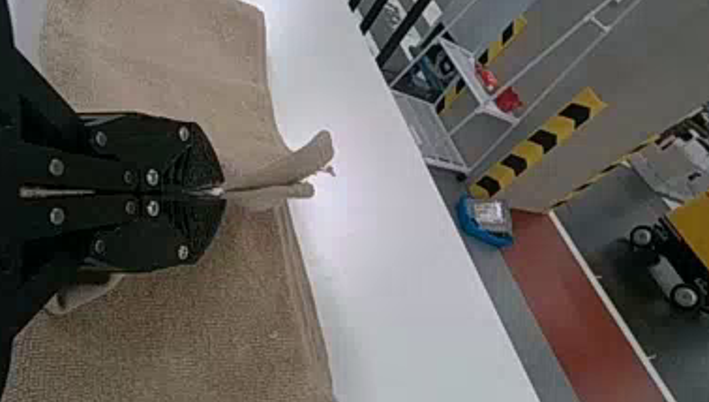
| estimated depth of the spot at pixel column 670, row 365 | 2.473 m |
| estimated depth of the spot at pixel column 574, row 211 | 3.188 m |
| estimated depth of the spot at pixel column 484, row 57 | 2.364 m |
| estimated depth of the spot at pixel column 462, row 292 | 0.403 m |
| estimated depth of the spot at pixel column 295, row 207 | 0.343 m |
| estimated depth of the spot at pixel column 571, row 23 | 1.963 m |
